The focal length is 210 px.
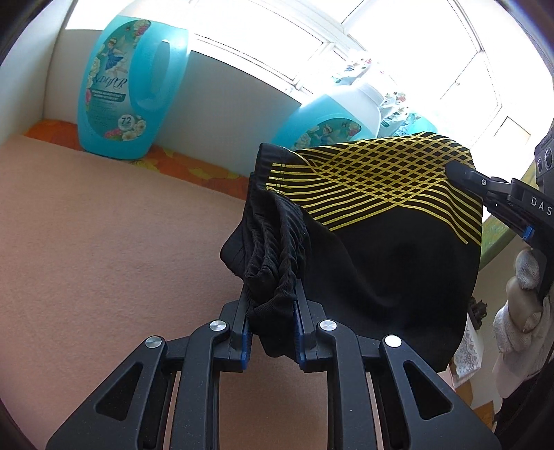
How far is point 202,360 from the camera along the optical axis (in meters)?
0.057

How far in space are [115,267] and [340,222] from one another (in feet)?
0.672

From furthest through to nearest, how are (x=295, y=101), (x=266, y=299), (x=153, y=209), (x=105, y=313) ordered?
(x=295, y=101) > (x=153, y=209) > (x=105, y=313) > (x=266, y=299)

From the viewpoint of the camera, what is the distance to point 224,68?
262 millimetres

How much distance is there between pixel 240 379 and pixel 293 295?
0.120 meters

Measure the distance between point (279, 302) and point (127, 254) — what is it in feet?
0.555

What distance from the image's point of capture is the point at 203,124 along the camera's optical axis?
0.328m

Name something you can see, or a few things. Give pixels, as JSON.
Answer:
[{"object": "pants", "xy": [381, 249]}]

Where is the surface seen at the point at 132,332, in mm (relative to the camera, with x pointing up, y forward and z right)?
(-83, 131, -115)

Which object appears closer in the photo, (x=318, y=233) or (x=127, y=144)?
(x=318, y=233)

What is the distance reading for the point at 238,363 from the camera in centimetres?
6.4

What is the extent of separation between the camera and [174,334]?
0.153 meters

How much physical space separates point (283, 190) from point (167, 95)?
244 millimetres

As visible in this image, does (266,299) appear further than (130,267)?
No

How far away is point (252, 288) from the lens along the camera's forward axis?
0.326ft

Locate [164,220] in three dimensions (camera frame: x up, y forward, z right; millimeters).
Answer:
(12, 230, -130)

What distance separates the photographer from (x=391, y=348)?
0.197ft

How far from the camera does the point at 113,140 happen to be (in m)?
0.233
